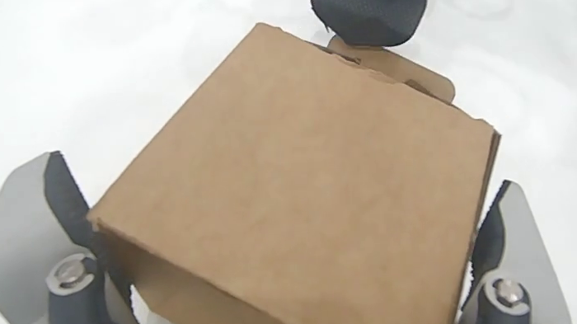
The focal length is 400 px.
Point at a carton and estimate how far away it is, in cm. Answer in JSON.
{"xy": [322, 152], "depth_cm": 10.0}
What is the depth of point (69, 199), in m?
0.10
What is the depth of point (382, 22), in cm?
19.9
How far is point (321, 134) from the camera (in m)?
0.10
